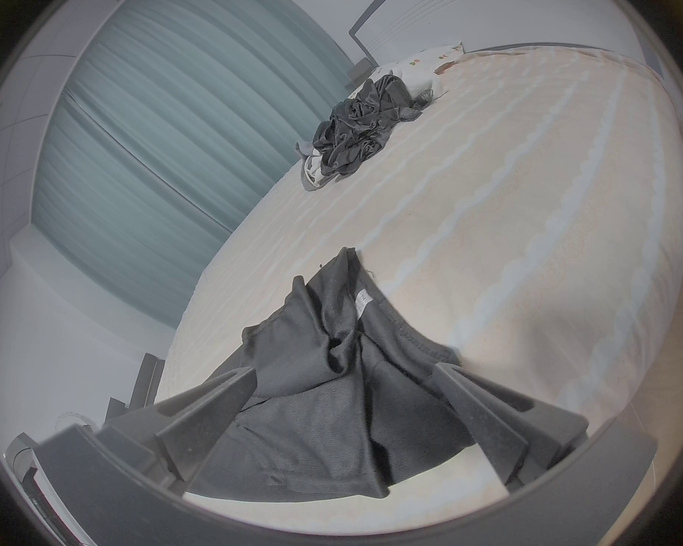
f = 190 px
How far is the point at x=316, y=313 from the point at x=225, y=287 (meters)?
~0.505 m.
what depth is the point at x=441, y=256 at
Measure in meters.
~0.152 m.
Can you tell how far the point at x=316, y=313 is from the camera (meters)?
~0.191 m.
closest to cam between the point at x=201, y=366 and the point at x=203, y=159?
The point at x=201, y=366.
